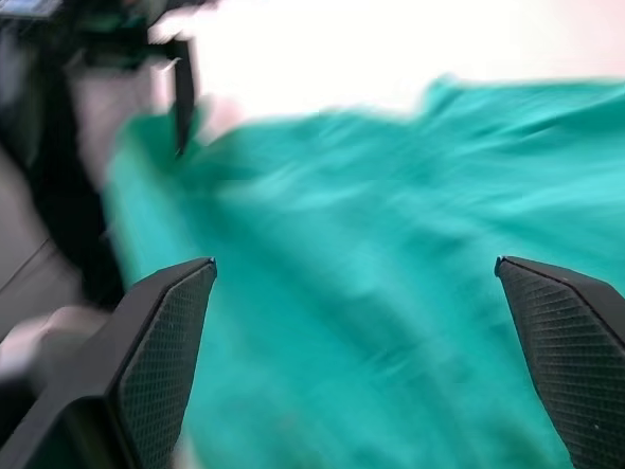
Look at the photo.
Question: Please tell me whether the surface at x=548, y=391 or the surface at x=327, y=197 is farther from the camera. Reply in plain English.
Answer: It's the surface at x=327, y=197.

Question: what is distance of the surface at x=313, y=213 to the camera
Reply in plain English.
Answer: Approximately 9.9 inches.

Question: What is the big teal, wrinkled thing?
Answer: A piece of fabric

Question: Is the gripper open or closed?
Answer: The gripper is open.

Question: Which lies at the greater depth: the surface at x=142, y=456 or the fabric at x=404, y=295? Reply in plain English.
Answer: The fabric at x=404, y=295, it's more distant.

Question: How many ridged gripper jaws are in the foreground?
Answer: Two

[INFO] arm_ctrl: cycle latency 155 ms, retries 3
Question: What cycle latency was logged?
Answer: 155 ms

Question: Checking: how far is the surface at x=578, y=326 from my camera right now? Reply in plain English.
Answer: 2.9 inches, roughly.

